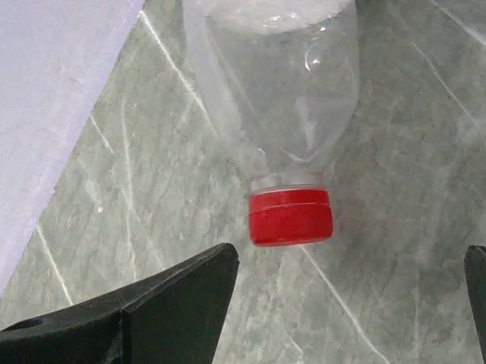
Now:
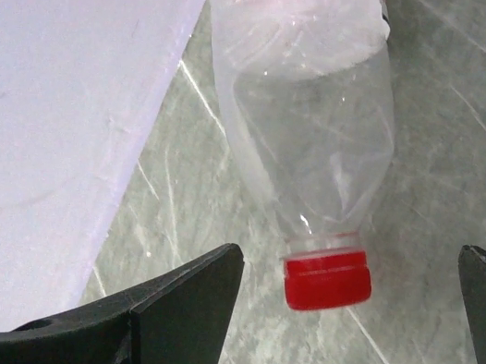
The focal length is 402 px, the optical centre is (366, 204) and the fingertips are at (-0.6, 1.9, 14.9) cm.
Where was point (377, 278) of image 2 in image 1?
[338, 224]
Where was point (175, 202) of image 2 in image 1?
[131, 156]
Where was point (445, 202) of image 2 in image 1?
[404, 152]
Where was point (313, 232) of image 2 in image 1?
[278, 169]
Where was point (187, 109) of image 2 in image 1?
[146, 61]
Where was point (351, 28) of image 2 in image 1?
out of view
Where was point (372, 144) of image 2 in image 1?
[340, 91]
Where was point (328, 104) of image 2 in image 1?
[298, 53]
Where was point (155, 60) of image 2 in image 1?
[113, 9]
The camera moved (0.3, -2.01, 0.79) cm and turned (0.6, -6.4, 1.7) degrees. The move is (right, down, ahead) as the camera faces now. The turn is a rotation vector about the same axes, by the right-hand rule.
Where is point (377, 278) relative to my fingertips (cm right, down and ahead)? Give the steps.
In image 1: (338, 224)
Lens distortion: small
Without the rotation = (338, 224) rotated by (-0.6, 6.4, -1.7) degrees = (384, 228)
Parallax in y = 228 - 278 = -50 px
Pixels from centre = 228 - 204 = 24 px
Depth = (focal length * move down - pixels from centre * move ahead) / parallax = (402 * (-2.01) - 24 * 0.79) / (-50) = (-808.02 - 18.96) / (-50) = -826.98 / (-50) = 16.5 cm
Right of the camera = (x - centre x) * depth / focal length = (377 - 366) * 16.5 / 402 = 0.5 cm
Down from the camera = (y - centre y) * depth / focal length = (278 - 204) * 16.5 / 402 = 3.0 cm
Offset = (right, down, depth) - fingertips = (0.5, 3.0, 16.5) - (-0.6, 1.9, 14.9) = (1.1, 1.1, 1.6) cm
Would the fingertips close on that exact spot? no
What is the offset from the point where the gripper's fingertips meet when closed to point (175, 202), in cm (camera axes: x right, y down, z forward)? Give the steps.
In image 1: (131, 156)
Lens distortion: small
Without the rotation = (131, 156) rotated by (-0.6, 6.4, -1.7) degrees = (187, 169)
Parallax in y = 169 - 202 = -33 px
Pixels from centre = 169 - 204 = -35 px
Depth = (focal length * move down - pixels from centre * move ahead) / parallax = (402 * (-2.01) - (-35) * 0.79) / (-33) = (-808.02 - (-27.65)) / (-33) = -780.37 / (-33) = 23.6 cm
Right of the camera = (x - centre x) * depth / focal length = (175 - 366) * 23.6 / 402 = -11.2 cm
Down from the camera = (y - centre y) * depth / focal length = (202 - 204) * 23.6 / 402 = -0.1 cm
Offset = (right, down, depth) - fingertips = (-11.2, -0.1, 23.6) - (-0.6, 1.9, 14.9) = (-10.6, -2.0, 8.7) cm
Would the fingertips close on that exact spot? no
